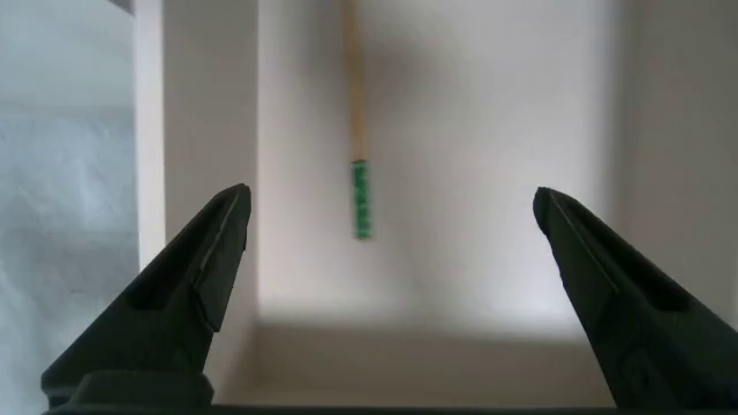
Measured from the camera, the chopsticks seen at (358, 161) is 34.7 centimetres away.
The estimated depth of the point at (601, 386) from the camera is 33.3 centimetres.
The chopsticks seen at (358, 161) and the point at (378, 35) sit about 11.2 centimetres from each other.
The distance from the camera to the point at (459, 121) is 32.8 centimetres.
Relative to the camera, the point at (653, 278) sits at a depth of 8.6 centimetres.
The Euclidean distance from the point at (653, 278) to the point at (459, 121) measures 25.9 centimetres.
The estimated distance from the point at (343, 231) to the point at (197, 189) is 13.7 centimetres.
